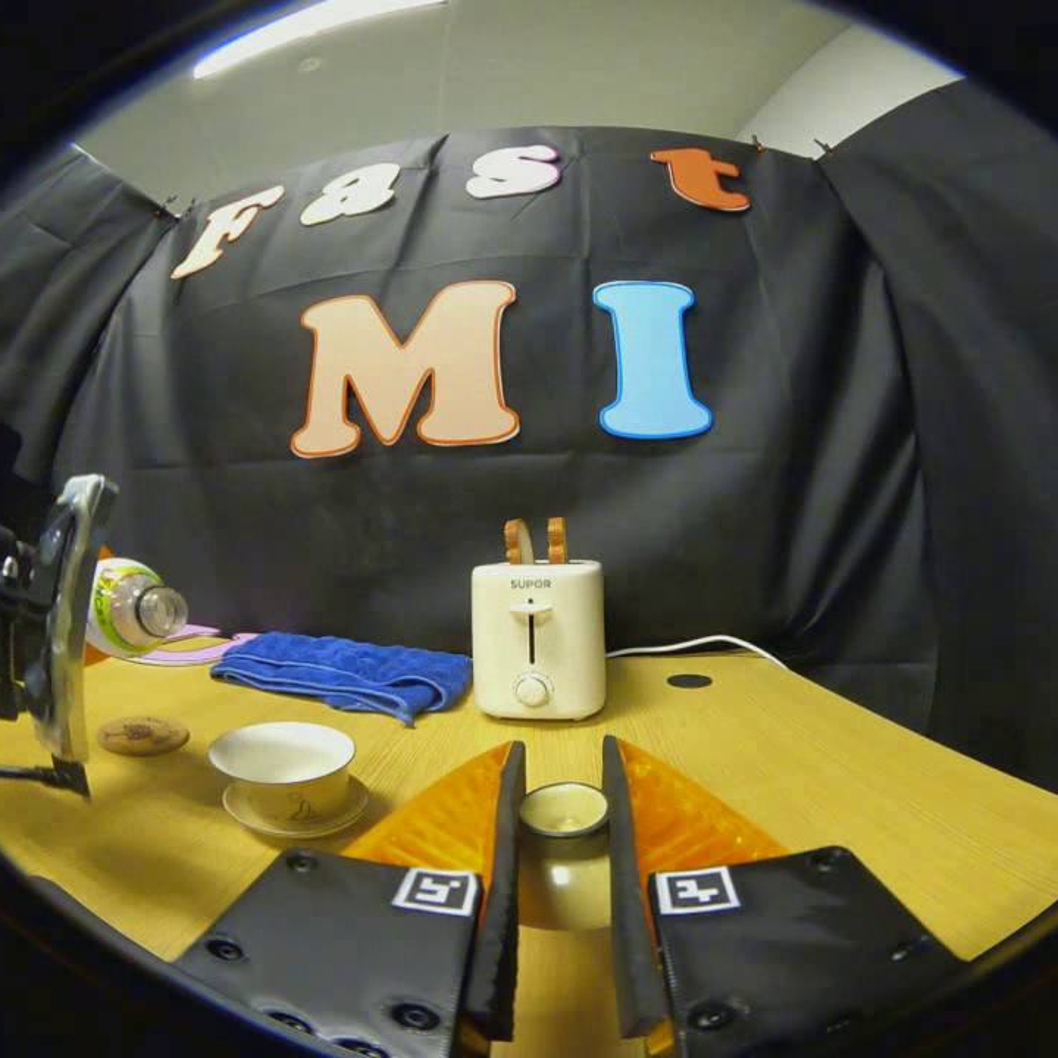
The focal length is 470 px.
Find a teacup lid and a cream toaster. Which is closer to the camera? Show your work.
Teacup lid: pixel (565, 811), depth ≈ 11.1 cm
Cream toaster: pixel (540, 641), depth ≈ 45.8 cm
Depths: 11.1 < 45.8
Closer to the camera: teacup lid
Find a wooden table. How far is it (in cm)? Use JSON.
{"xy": [877, 794], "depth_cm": 23.7}
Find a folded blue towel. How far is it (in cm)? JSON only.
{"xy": [340, 669], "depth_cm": 52.6}
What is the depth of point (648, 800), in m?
0.103
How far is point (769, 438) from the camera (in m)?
0.692
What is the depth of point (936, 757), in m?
0.263
